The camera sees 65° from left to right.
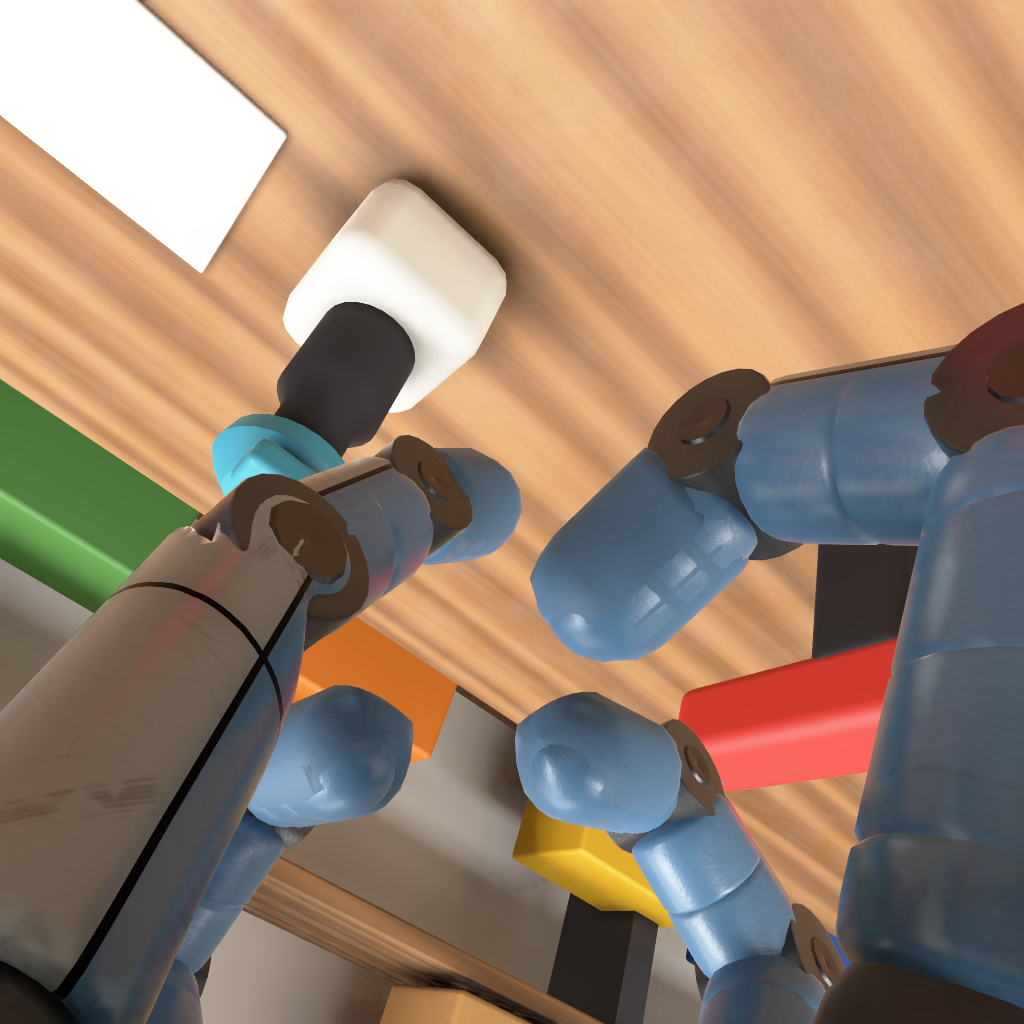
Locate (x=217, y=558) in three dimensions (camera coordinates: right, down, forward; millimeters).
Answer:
(-26, 4, 72)

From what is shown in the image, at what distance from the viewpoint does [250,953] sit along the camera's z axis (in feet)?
4.149

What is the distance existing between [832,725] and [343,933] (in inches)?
37.20

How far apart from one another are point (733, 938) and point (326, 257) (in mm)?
354

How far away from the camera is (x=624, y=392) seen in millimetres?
496

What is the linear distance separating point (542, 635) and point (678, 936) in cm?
142.2

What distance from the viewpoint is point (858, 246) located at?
38.8 cm

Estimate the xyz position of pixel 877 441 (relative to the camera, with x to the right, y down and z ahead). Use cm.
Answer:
(3.2, -0.6, 7.1)

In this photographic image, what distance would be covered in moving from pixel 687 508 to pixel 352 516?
0.037 m

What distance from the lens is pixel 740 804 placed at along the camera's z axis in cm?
87.4

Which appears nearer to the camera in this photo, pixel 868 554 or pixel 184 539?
pixel 184 539

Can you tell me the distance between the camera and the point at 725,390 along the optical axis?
0.091 metres

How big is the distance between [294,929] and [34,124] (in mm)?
1125

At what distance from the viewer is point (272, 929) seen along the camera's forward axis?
1297 millimetres

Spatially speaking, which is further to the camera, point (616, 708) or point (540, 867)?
point (540, 867)

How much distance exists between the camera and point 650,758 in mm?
116

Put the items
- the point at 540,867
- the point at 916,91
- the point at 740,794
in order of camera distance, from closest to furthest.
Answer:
the point at 916,91
the point at 740,794
the point at 540,867

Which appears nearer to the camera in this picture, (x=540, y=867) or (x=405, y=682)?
(x=405, y=682)

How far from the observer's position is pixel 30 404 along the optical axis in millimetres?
976

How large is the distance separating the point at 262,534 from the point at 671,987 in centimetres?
200.8

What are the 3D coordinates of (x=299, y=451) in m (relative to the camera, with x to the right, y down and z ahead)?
(-0.087, -0.025, 0.332)

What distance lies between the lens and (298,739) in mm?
110

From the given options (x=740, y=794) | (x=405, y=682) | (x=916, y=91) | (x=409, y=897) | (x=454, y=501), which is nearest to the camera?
(x=454, y=501)
